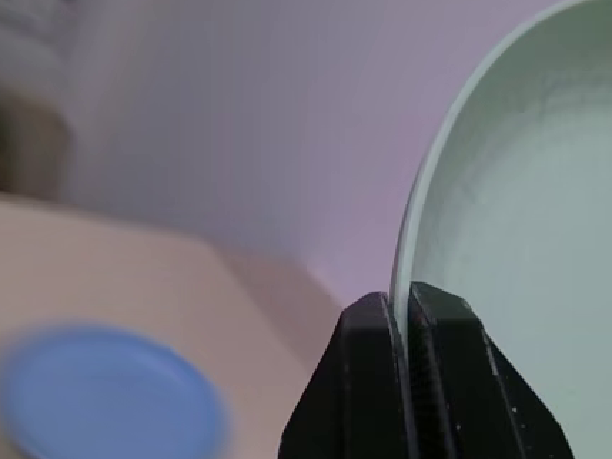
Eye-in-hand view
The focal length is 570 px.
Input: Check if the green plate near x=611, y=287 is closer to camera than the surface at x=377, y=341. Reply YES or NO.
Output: NO
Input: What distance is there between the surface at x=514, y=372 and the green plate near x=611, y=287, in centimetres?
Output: approx. 7.9 centimetres
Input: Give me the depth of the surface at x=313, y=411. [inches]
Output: approx. 2.6 inches
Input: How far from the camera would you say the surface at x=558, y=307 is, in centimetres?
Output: approx. 12.5 centimetres
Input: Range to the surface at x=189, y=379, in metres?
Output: approx. 0.565 metres
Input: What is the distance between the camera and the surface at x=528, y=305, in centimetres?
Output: approx. 12.2 centimetres
